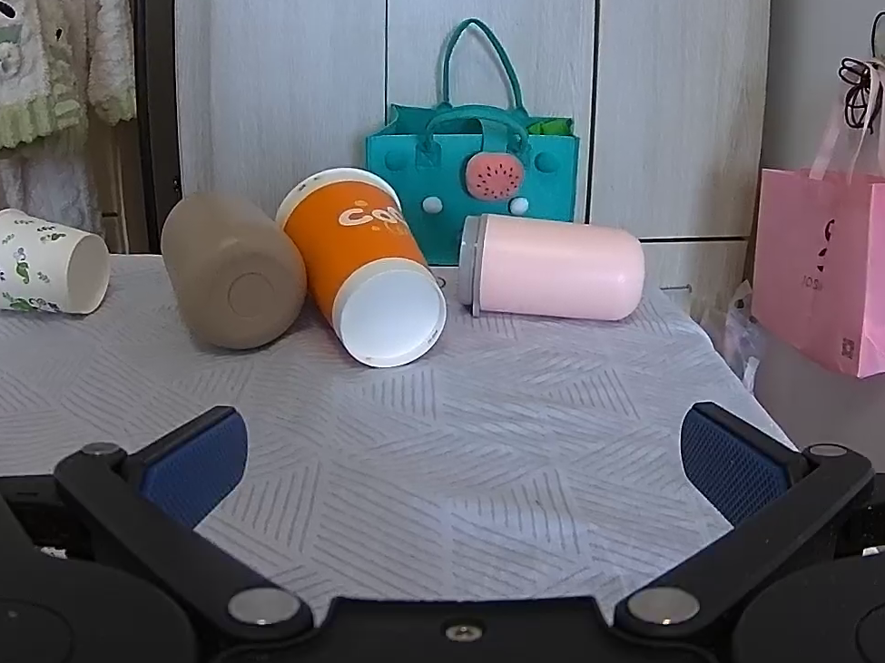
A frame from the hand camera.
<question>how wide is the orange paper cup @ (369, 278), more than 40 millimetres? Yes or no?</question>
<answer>yes</answer>
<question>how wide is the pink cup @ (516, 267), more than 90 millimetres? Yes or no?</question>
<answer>no</answer>
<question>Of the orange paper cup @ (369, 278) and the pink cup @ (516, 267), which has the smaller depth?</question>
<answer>orange paper cup</answer>
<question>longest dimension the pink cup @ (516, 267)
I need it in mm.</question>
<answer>115</answer>
